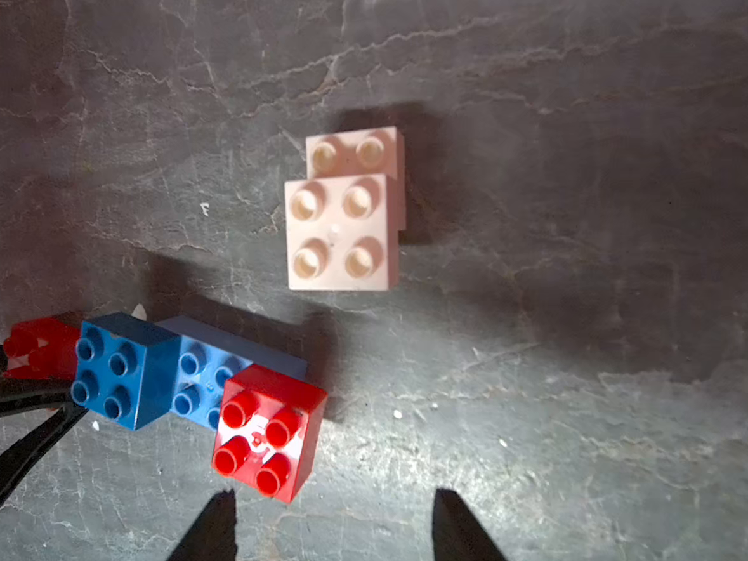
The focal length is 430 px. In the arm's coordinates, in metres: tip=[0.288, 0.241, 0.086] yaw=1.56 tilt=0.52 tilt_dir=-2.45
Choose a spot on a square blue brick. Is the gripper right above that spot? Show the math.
Square blue brick: pixel (126, 349)
Spot straight below the gripper: (399, 404)
Offset right in the picture ~ -0.091 m
Offset up in the picture ~ 0.021 m
Picture right, in the arm's axes = (cos(yaw), sin(yaw)) = (cos(1.56), sin(1.56)) = (0.011, 1.000)
Picture up, in the arm's axes = (-sin(yaw), cos(yaw)) = (-1.000, 0.011)
Move = offset right * picture right + offset up * picture up = -0.091 * (0.011, 1.000) + 0.021 * (-1.000, 0.011) = (-0.022, -0.091) m
Goal = tip + move = (0.288, 0.241) + (-0.022, -0.091) = (0.266, 0.150) m
Distance to move = sqrt((-0.022)**2 + (-0.091)**2) = 0.094 m
Lined up (within 0.02 m)? 0.094 >= 0.02, so no
